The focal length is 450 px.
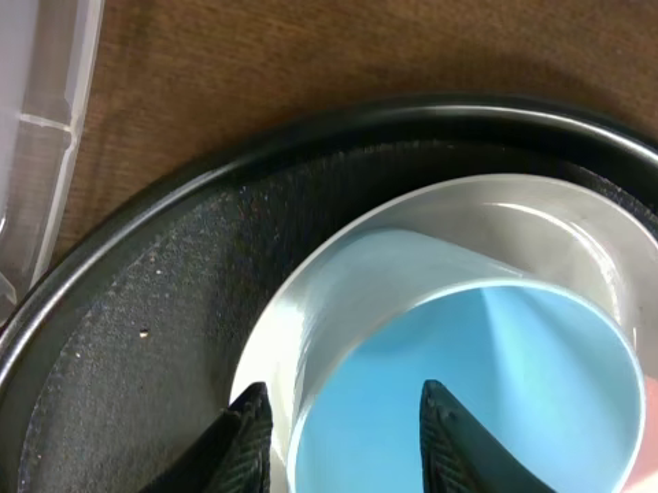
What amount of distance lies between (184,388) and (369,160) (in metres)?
0.112

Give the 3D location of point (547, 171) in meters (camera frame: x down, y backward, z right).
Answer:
(-0.029, -0.167, 0.084)

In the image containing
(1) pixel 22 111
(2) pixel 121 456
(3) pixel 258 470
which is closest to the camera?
(3) pixel 258 470

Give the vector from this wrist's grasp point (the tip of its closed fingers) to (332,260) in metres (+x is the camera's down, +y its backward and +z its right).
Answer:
(-0.029, -0.063, -0.002)

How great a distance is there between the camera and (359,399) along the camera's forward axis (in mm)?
152

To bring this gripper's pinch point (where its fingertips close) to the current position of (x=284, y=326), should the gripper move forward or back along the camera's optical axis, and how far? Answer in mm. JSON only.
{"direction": "forward", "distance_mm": 68}

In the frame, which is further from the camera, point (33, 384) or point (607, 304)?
point (607, 304)

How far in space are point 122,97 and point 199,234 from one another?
50 mm

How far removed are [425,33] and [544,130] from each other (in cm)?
5.4

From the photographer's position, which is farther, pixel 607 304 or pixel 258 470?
pixel 607 304

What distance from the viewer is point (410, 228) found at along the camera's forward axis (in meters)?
0.164

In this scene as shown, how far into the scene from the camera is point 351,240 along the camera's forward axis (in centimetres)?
16.1

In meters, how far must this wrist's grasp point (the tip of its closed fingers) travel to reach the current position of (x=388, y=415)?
0.063

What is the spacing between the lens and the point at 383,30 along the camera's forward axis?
0.152 m

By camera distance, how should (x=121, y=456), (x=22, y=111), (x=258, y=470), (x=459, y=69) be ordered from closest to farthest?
(x=258, y=470) < (x=22, y=111) < (x=459, y=69) < (x=121, y=456)

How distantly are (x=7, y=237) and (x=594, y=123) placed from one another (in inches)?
7.84

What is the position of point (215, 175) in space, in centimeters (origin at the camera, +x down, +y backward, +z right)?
(-2.2, -14.1, -3.5)

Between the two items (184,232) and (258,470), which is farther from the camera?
(184,232)

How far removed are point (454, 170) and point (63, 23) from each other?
5.25 inches

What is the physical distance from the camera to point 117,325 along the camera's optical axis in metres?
0.163

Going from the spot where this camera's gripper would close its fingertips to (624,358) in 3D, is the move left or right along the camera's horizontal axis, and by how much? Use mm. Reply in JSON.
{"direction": "right", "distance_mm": 59}

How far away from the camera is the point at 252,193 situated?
0.156m

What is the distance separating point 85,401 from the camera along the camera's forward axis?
0.170 metres

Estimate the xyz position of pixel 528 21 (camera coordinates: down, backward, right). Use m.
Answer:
(-0.082, -0.158, 0.073)

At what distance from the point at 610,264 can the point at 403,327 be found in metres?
0.092

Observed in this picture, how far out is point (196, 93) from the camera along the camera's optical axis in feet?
0.491

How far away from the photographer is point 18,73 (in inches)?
5.31
